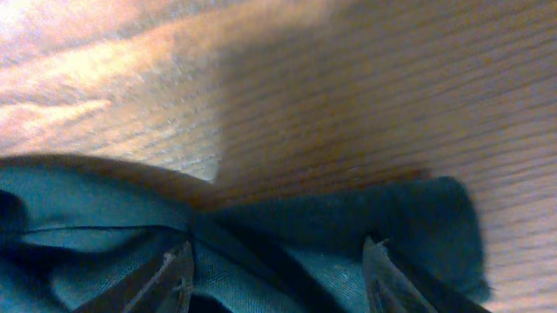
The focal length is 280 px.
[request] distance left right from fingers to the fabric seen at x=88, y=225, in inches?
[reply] Left 2.8in
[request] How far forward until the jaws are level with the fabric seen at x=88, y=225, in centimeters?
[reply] ~1.3cm
